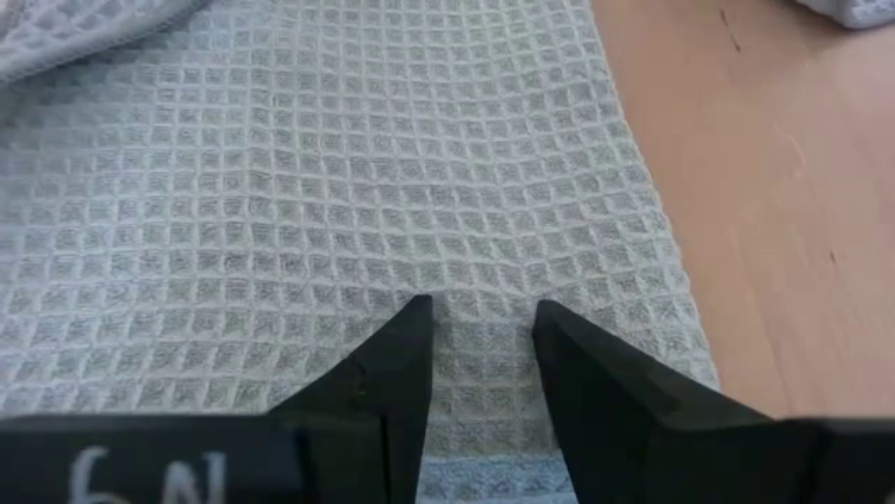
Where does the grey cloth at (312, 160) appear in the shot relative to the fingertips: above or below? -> Above.
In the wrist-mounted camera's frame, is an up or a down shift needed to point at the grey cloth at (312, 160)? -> Up.
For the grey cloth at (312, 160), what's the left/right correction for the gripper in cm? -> 4.7 cm left.
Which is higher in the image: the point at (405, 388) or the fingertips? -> The fingertips.
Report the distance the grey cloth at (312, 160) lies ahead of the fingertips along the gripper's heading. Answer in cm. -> 2.8 cm.
